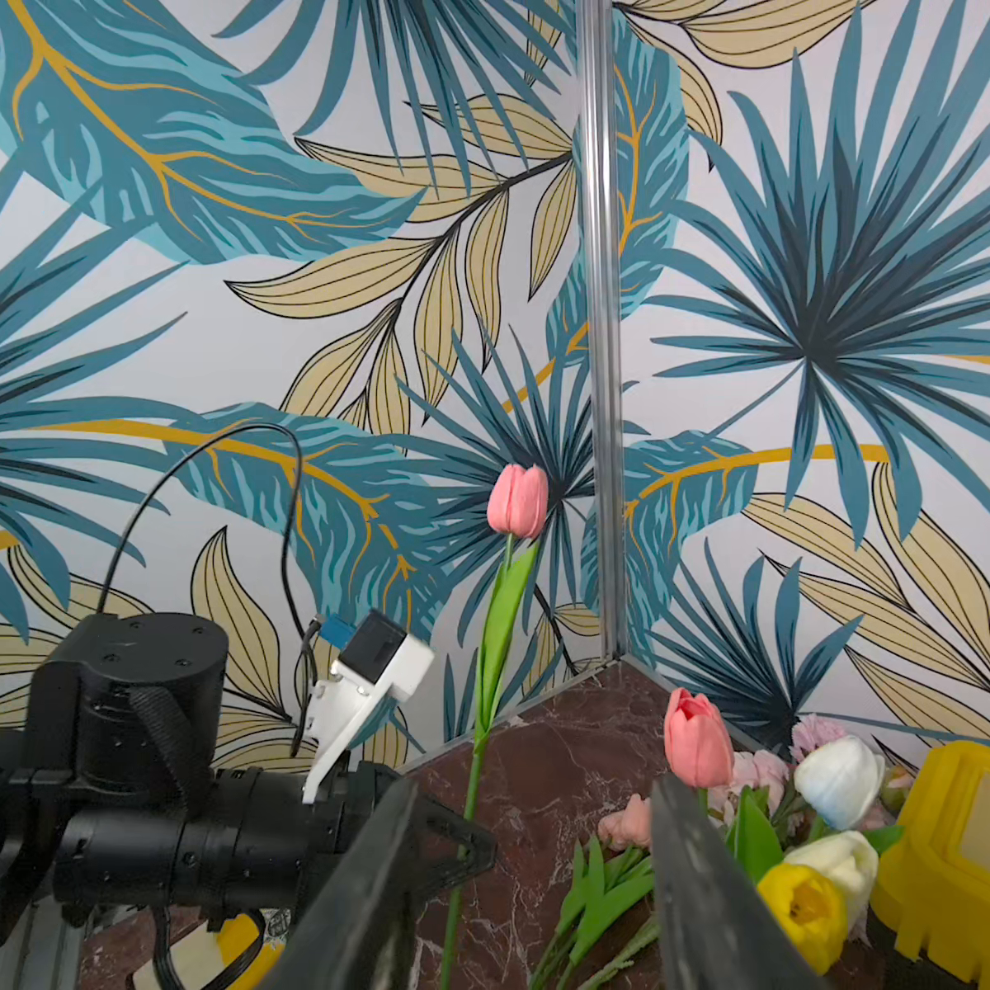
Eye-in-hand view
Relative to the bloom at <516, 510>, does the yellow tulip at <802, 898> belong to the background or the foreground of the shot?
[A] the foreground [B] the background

[A]

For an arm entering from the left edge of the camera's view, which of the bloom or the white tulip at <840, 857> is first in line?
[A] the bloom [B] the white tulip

[A]

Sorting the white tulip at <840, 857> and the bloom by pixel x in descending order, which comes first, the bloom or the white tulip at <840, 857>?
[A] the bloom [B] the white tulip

[B]

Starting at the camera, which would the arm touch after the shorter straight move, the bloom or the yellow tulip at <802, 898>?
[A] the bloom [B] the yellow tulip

[B]

